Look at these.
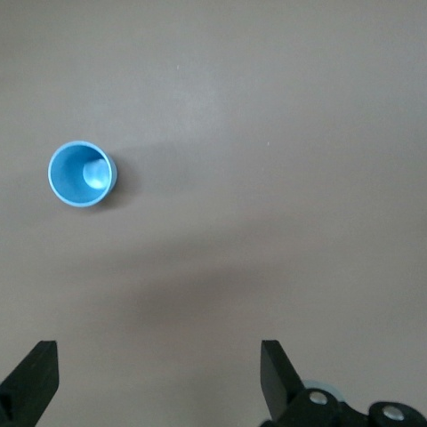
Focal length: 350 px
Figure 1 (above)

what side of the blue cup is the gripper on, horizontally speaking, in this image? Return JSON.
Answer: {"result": "right"}
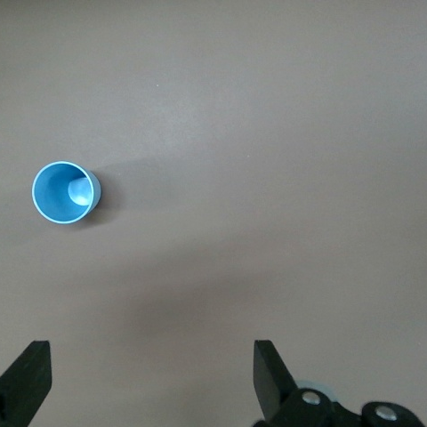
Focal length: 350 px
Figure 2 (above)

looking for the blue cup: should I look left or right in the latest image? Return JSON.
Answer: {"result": "left"}
